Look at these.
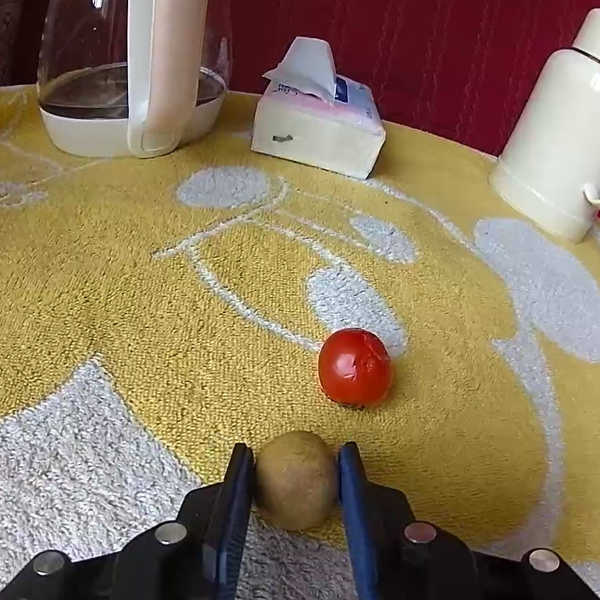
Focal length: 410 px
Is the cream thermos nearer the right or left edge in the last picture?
right
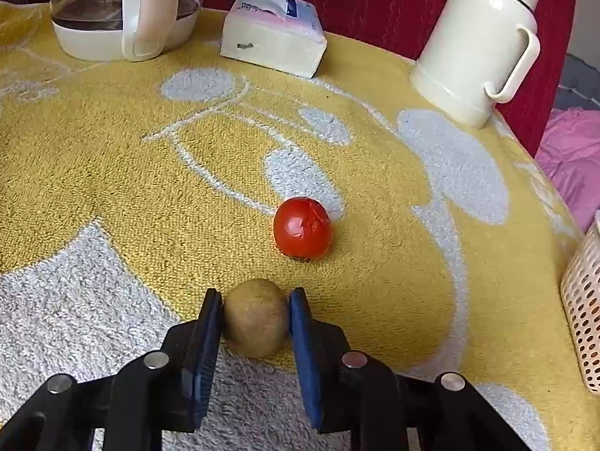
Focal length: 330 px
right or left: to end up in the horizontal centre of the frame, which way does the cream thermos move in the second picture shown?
left
